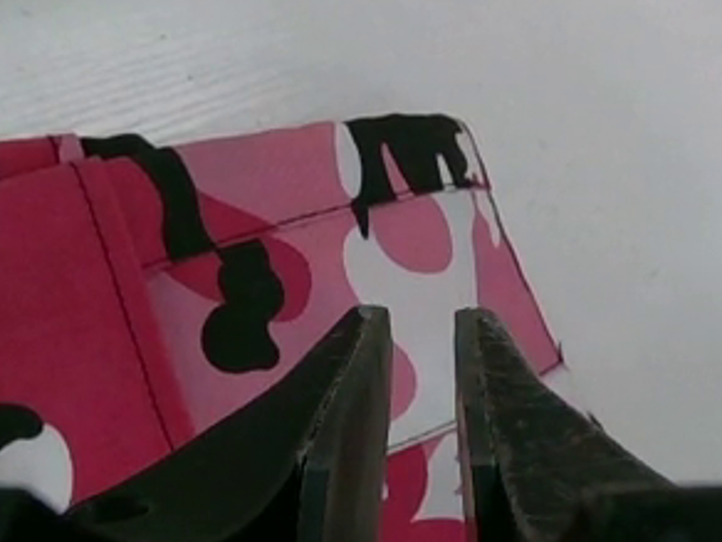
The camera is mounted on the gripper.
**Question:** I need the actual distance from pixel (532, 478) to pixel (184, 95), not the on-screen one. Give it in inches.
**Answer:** The distance of pixel (532, 478) from pixel (184, 95) is about 11.3 inches.

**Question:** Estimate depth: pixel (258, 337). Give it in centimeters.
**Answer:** Pixel (258, 337) appears at a camera distance of 28.4 centimeters.

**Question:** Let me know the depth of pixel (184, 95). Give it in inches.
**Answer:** From where the picture was taken, pixel (184, 95) is about 13.6 inches away.

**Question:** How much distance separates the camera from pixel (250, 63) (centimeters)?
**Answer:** Relative to the camera, pixel (250, 63) sits at a depth of 36.0 centimeters.

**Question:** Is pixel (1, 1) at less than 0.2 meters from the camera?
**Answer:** no

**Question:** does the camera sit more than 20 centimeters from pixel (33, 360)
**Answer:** yes

